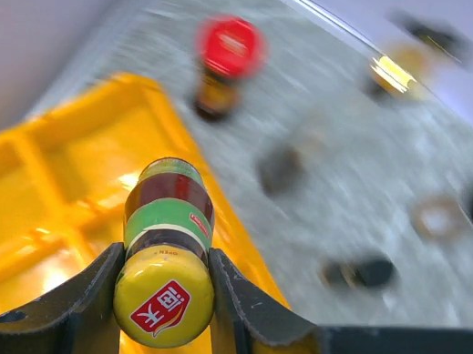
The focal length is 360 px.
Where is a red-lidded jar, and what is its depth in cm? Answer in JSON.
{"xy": [231, 45], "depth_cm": 36.1}
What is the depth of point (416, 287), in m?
0.470
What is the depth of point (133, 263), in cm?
11.5
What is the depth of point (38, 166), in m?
0.381
